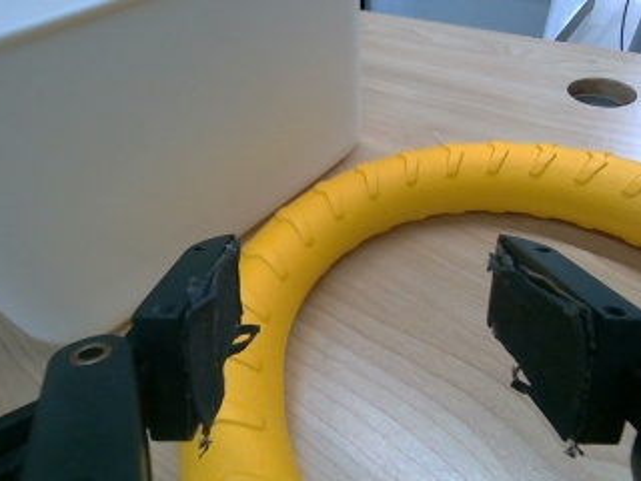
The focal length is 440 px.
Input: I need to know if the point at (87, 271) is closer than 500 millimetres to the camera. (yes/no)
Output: yes
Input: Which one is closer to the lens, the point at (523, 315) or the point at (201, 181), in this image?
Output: the point at (523, 315)
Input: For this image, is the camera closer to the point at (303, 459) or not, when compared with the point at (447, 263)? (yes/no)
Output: yes
